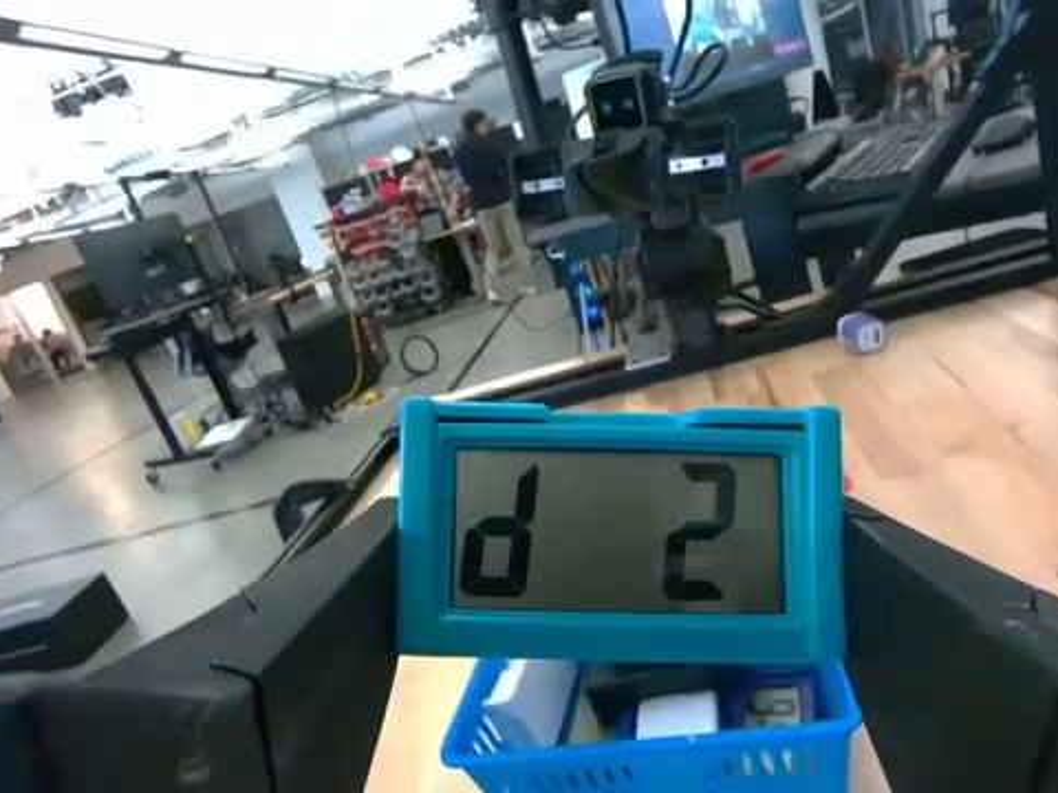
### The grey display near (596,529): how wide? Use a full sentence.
Width-wise, the grey display near (596,529) comes in at 21 mm.

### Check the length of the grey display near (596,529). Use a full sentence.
The longest measurement of the grey display near (596,529) is around 43 mm.

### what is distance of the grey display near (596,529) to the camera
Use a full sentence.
From the look of it, the grey display near (596,529) is 95 mm from the camera.

